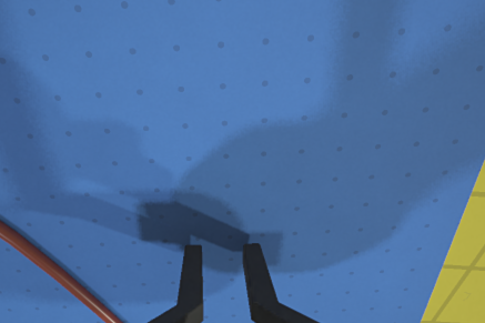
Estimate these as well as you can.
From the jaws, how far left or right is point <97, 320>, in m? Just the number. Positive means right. -0.054
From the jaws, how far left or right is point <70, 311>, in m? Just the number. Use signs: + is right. -0.065
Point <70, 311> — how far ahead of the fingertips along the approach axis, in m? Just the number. 0.005
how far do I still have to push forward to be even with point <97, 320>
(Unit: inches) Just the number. 0.2
